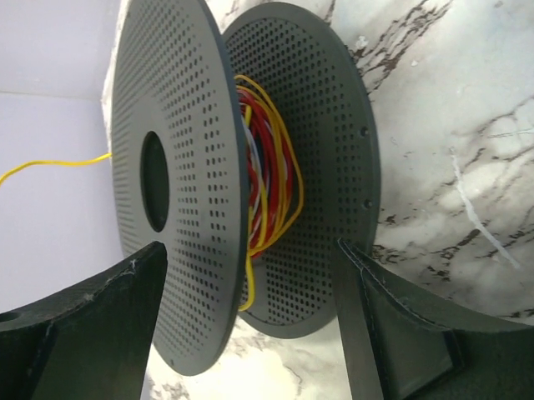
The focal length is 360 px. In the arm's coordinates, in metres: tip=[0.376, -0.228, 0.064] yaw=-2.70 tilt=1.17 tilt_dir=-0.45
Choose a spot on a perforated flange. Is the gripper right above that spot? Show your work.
Perforated flange: pixel (287, 50)
Going straight down, the gripper lands at: (250, 249)
Error right in the image ≈ -0.023 m (as if seen from straight overhead; perspective puts the point's pixel right of the landing spot)
Error up in the image ≈ 0.094 m
Image right, in the arm's axes = (cos(yaw), sin(yaw)) = (cos(-2.70), sin(-2.70)) = (-0.904, -0.427)
Image up, in the arm's axes = (-sin(yaw), cos(yaw)) = (0.427, -0.904)
Move = error right × image right + error up × image up = -0.023 × (-0.904, -0.427) + 0.094 × (0.427, -0.904) = (0.061, -0.075) m
New position = tip + move = (0.376, -0.228) + (0.061, -0.075) = (0.437, -0.303) m
Distance to move = √(0.061² + (-0.075)²) = 0.097 m
Lined up (within 0.02 m)? 0.097 ≥ 0.02, so no
